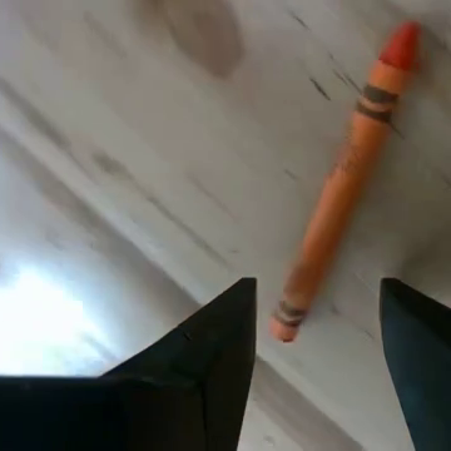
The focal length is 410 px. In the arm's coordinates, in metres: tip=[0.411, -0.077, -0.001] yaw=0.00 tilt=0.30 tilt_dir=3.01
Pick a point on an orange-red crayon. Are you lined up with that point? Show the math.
Orange-red crayon: at (396, 64)
Where the gripper would land: (328, 289)
Error right in the image ≈ 0.014 m
Error up in the image ≈ 0.059 m
Image right, in the arm's axes = (cos(yaw), sin(yaw)) = (cos(0.00), sin(0.00)) = (1.000, 0.000)
Image up, in the arm's axes = (-sin(yaw), cos(yaw)) = (0.000, 1.000)
Move = error right × image right + error up × image up = 0.014 × (1.000, 0.000) + 0.059 × (0.000, 1.000) = (0.014, 0.059) m
Goal = tip + move = (0.411, -0.077) + (0.014, 0.059) = (0.425, -0.018) m
Length of the move = √(0.014² + 0.059²) = 0.061 m
Lined up (within 0.02 m)? 0.061 ≥ 0.02, so no
